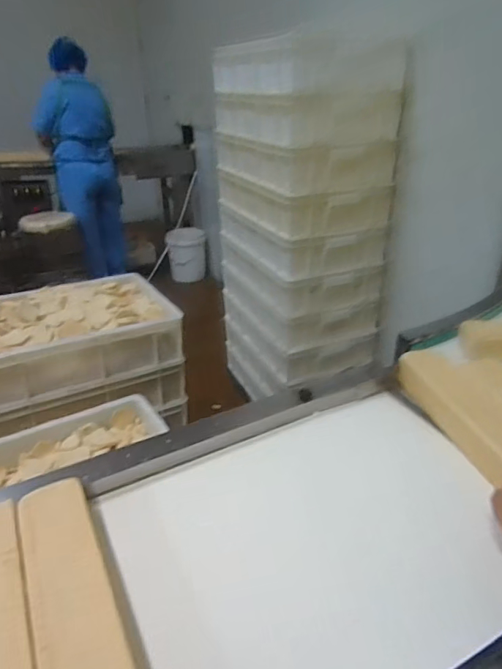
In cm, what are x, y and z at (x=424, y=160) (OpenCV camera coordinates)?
(55.3, -55.3, 151.8)

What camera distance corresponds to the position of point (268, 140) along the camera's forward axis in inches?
58.06

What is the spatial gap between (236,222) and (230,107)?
0.410 metres

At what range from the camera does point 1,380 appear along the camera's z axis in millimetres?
1090

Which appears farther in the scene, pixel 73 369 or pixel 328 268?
pixel 328 268

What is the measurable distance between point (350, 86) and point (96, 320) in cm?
100.0

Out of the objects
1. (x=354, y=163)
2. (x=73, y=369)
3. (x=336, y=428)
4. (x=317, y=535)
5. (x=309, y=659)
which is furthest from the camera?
(x=354, y=163)

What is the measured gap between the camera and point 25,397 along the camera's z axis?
3.782 feet

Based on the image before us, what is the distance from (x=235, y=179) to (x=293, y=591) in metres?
1.493

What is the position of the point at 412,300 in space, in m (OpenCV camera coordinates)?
(0.559, -0.118, 1.652)

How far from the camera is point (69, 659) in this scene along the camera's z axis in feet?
1.409

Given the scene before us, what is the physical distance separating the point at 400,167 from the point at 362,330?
596mm

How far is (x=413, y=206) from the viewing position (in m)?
1.578

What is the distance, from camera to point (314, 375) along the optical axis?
1782mm

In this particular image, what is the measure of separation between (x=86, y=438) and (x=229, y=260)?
1.144 metres

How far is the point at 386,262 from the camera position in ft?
5.697

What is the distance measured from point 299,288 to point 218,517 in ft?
3.561

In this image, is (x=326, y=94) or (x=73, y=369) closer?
(x=73, y=369)

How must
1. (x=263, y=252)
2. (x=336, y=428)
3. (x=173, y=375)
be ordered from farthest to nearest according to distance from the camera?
(x=263, y=252) > (x=173, y=375) > (x=336, y=428)

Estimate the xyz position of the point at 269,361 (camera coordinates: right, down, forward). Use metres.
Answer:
(0.076, 0.112, 1.944)

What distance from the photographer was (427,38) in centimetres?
132.4

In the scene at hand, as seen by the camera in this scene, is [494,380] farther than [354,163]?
No

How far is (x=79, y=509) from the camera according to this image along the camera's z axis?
0.597 metres
